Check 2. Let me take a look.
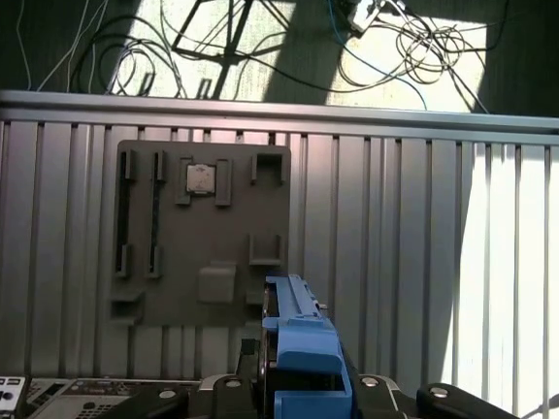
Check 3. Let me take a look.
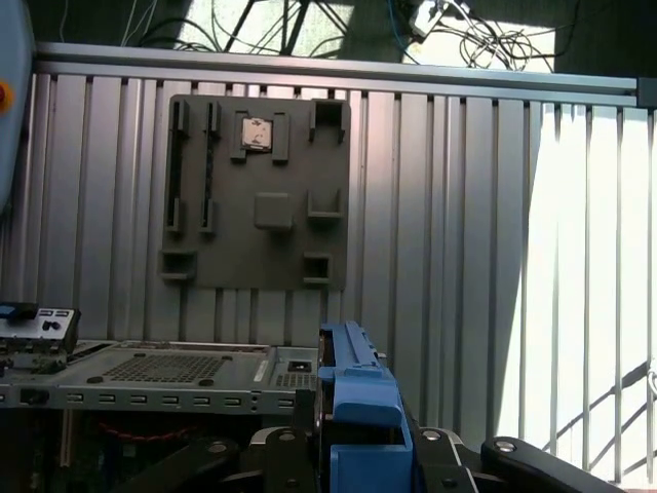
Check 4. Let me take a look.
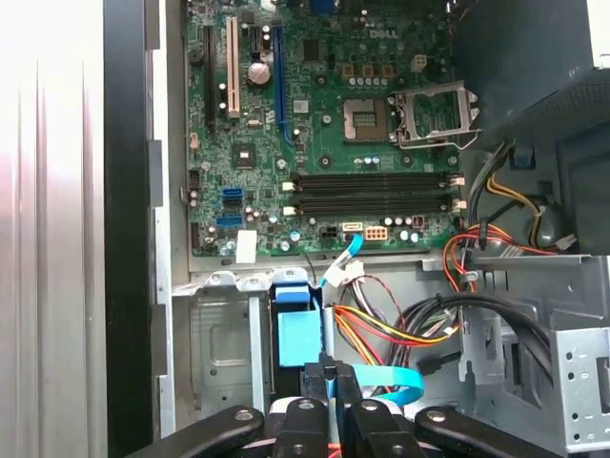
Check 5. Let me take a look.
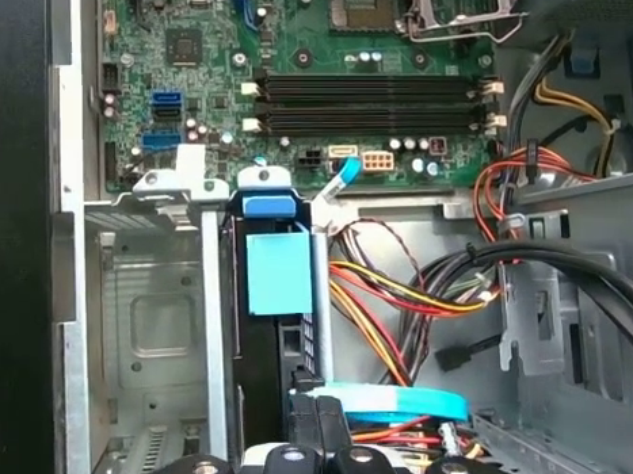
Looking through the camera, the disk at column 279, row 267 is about 17 centimetres away.
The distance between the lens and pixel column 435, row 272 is 30 centimetres.
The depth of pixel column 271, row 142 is 31 centimetres.
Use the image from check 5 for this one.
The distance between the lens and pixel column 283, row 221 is 18 centimetres.
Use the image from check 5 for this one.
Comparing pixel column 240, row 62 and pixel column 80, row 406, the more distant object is pixel column 240, row 62.
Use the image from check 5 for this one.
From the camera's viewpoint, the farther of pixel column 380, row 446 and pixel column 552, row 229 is pixel column 552, row 229.
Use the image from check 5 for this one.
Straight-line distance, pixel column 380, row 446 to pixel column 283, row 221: 8 centimetres.
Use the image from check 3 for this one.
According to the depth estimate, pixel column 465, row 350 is 48 centimetres from the camera.
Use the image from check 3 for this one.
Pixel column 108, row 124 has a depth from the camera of 46 centimetres.
